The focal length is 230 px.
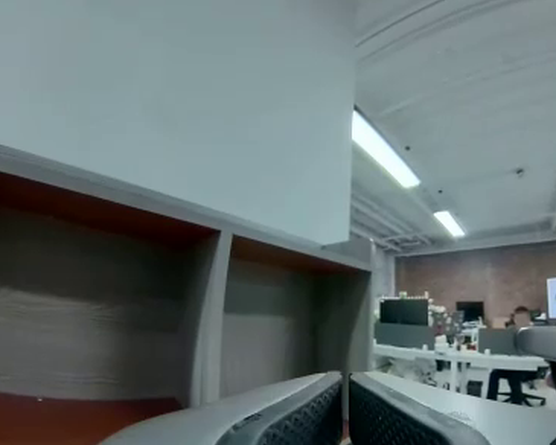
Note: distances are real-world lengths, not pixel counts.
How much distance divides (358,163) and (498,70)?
5.783ft

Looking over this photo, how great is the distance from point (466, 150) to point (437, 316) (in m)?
1.87

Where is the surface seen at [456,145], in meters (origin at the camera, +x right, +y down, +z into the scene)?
(1.810, -0.903, 1.951)

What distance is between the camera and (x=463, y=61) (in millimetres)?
1186

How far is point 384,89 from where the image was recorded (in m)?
1.67

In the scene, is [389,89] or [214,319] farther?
[389,89]

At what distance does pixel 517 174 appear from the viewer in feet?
6.29

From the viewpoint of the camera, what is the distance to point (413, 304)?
2.05m

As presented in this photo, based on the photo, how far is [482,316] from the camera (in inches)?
118.69

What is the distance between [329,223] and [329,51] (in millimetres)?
590

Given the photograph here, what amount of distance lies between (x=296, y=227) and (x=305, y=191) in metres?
0.09

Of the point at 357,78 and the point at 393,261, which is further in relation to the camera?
the point at 393,261

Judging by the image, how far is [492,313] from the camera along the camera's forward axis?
290.3cm

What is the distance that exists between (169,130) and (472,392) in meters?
3.34

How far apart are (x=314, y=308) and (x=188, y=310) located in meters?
0.26

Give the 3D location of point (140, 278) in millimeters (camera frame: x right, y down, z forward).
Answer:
(-176, 64, 279)

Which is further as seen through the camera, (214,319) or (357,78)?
(357,78)

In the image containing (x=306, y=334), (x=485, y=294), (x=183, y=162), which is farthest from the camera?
(x=485, y=294)

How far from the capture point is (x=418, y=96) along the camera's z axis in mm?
1580

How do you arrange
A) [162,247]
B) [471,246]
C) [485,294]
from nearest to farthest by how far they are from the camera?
[162,247] < [485,294] < [471,246]

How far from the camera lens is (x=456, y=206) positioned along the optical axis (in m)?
3.00

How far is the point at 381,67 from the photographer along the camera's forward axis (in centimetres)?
150.7

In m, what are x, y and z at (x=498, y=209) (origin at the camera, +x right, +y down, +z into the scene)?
(3.525, -0.368, 2.692)
